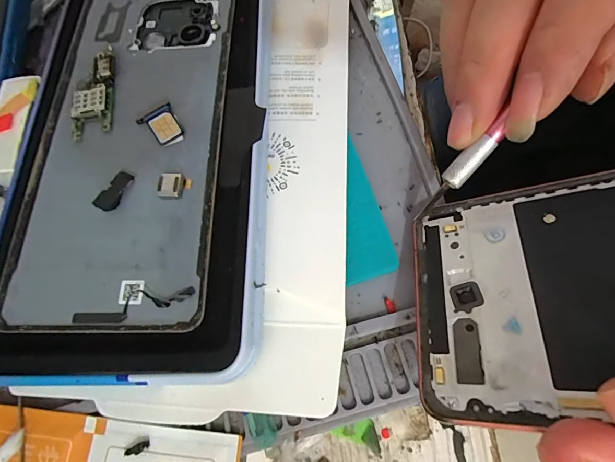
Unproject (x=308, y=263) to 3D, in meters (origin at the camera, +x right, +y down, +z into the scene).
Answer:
(0.000, 0.012, 0.125)

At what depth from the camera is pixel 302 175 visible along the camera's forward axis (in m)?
0.138

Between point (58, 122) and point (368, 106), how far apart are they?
132mm

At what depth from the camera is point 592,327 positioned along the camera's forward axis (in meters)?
0.093

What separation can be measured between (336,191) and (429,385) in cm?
7.5

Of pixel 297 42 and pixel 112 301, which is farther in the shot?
pixel 297 42

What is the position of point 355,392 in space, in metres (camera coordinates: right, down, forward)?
(0.017, 0.057, 0.121)

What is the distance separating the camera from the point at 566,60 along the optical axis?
9.9cm

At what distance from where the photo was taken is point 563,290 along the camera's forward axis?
0.101 m

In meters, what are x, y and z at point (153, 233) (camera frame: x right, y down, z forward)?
(-0.055, 0.001, 0.122)

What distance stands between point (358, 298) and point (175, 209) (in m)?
0.076

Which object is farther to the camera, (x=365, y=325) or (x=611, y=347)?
(x=365, y=325)

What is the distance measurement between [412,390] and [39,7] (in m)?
0.262

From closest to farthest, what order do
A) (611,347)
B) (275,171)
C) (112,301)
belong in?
(611,347), (112,301), (275,171)

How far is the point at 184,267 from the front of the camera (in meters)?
0.117

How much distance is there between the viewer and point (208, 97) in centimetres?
14.0

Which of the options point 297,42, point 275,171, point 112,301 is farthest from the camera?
point 297,42

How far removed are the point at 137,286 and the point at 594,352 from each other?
137mm

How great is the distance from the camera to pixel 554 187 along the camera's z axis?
11.7cm

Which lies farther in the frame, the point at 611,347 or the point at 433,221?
the point at 433,221

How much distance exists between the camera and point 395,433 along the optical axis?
12.1cm

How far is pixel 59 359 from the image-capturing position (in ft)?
0.358

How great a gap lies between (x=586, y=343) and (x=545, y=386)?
1.6cm
